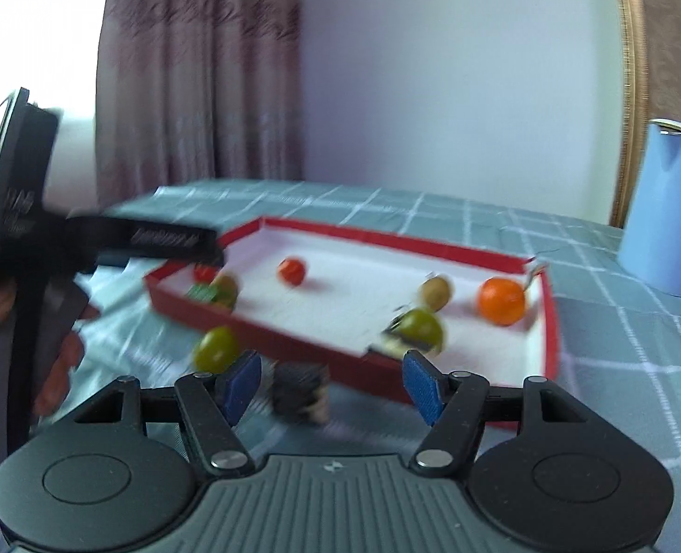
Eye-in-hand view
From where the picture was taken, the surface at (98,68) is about 67 cm away.
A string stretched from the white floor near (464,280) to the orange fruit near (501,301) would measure 8 cm.
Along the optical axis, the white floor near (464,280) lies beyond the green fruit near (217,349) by 13 cm.
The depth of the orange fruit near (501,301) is 26 cm.
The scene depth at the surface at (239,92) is 106 cm.
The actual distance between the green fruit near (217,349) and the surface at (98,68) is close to 98 cm.
